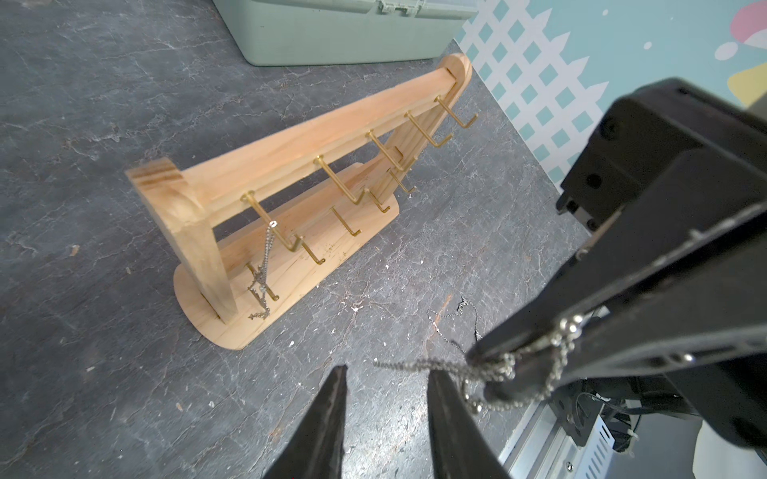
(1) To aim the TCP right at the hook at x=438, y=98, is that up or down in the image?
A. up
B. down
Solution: A.
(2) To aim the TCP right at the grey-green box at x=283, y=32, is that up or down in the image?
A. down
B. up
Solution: B.
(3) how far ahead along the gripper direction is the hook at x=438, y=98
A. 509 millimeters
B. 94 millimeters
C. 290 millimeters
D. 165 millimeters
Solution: D.
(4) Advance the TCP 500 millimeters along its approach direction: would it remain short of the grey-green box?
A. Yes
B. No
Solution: B.
